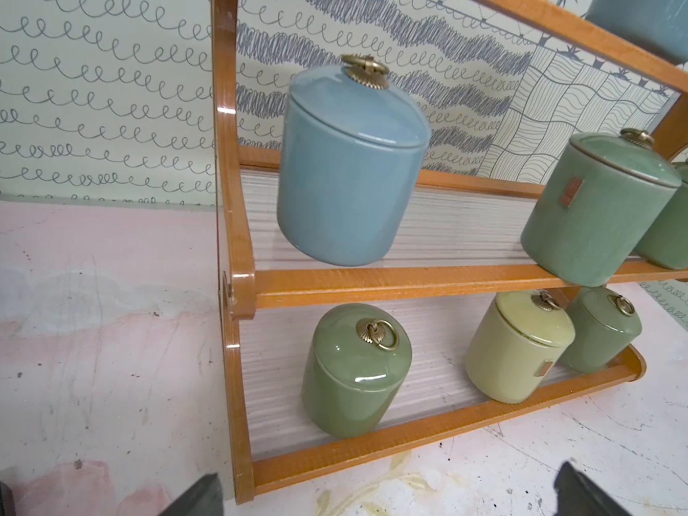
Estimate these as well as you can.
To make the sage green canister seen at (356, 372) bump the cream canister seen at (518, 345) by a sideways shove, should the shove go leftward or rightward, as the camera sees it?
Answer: rightward
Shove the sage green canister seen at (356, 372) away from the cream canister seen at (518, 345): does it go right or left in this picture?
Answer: left
